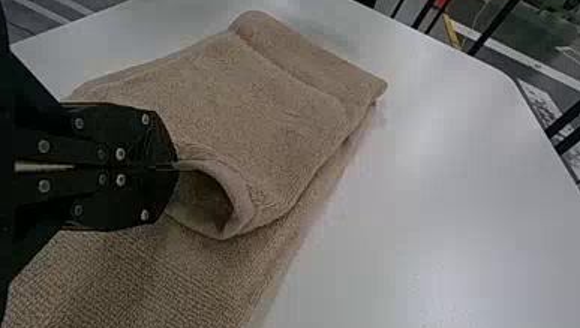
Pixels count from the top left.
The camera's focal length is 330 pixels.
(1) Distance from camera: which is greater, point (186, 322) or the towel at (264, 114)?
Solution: the towel at (264, 114)
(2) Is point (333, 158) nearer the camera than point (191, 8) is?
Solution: yes
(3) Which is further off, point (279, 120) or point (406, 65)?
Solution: point (406, 65)
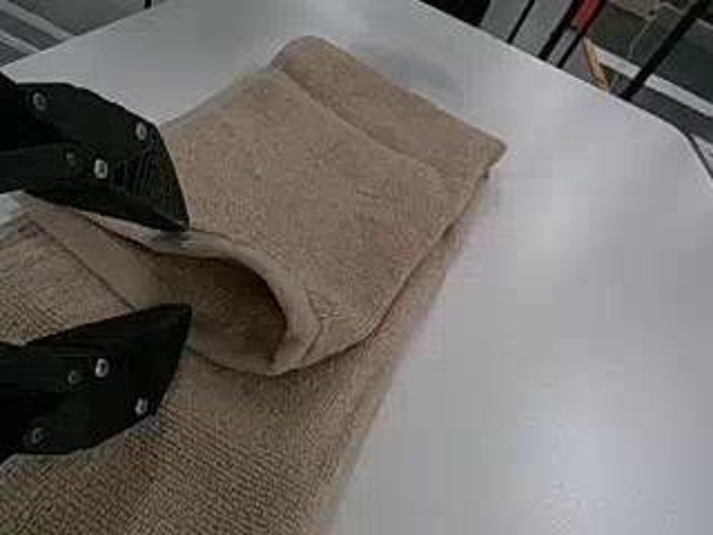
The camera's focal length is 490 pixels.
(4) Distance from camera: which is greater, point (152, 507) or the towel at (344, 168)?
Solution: the towel at (344, 168)
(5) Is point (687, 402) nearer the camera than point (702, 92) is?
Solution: yes
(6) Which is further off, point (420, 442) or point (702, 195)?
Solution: point (702, 195)
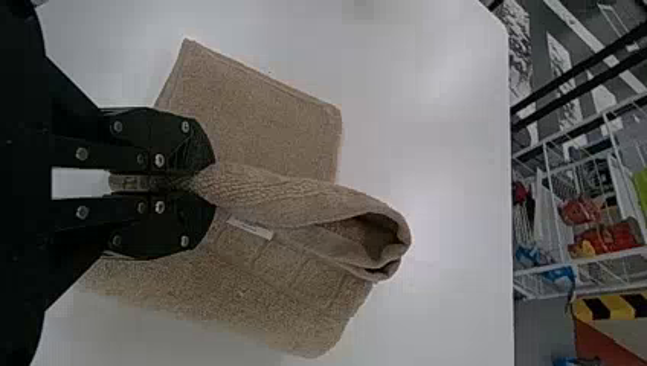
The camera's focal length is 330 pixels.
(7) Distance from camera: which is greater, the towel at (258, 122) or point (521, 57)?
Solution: point (521, 57)
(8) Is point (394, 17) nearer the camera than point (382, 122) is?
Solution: no
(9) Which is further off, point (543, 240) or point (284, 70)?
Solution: point (543, 240)
